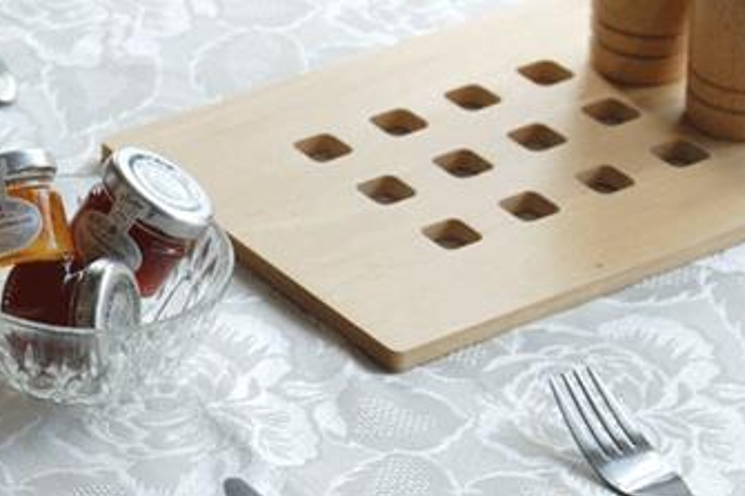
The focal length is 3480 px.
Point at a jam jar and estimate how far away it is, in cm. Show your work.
Pixel: (143, 216)
Edges: (87, 261), (181, 167)
Size in the image = √((181 - 87)² + (261 - 167)²) = 133 px
True size ≈ 4.8 cm
Distance = focal length × true size / size in the image = 3480 × 4.8 / 133 = 125.6 cm
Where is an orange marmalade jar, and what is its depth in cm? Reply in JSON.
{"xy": [5, 212], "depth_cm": 126.6}
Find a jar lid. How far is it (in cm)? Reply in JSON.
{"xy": [3, 161], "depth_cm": 126.1}
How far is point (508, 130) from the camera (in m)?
1.481
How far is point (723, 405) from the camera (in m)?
1.332
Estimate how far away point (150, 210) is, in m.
1.253
